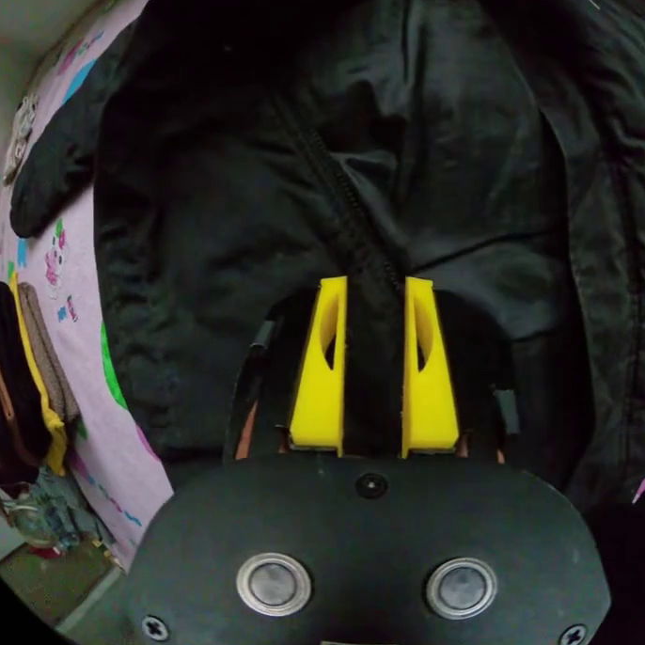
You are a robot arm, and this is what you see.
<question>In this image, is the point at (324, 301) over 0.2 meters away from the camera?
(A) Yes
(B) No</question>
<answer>B</answer>
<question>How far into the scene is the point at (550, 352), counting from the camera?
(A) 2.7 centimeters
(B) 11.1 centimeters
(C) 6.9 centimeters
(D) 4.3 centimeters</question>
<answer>B</answer>
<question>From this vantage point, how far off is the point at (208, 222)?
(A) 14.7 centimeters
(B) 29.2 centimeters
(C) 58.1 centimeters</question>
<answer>A</answer>
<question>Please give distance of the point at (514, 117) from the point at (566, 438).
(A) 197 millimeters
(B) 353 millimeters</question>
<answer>A</answer>
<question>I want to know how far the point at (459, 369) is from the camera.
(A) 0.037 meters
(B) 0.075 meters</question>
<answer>B</answer>
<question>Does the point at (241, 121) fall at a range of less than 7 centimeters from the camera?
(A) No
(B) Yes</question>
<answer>A</answer>
